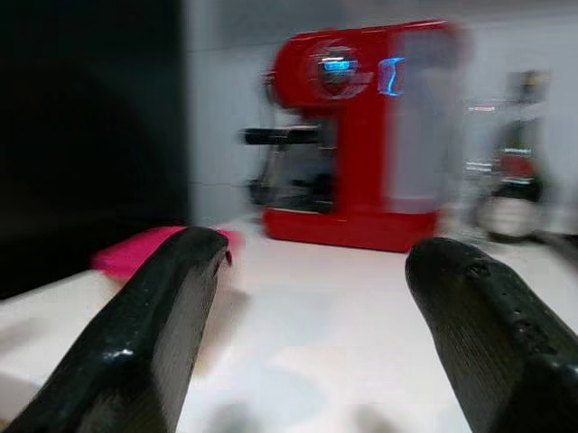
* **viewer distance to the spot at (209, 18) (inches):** 32
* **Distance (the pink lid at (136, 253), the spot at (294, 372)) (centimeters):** 12
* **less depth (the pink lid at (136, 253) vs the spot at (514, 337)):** spot at (514, 337)
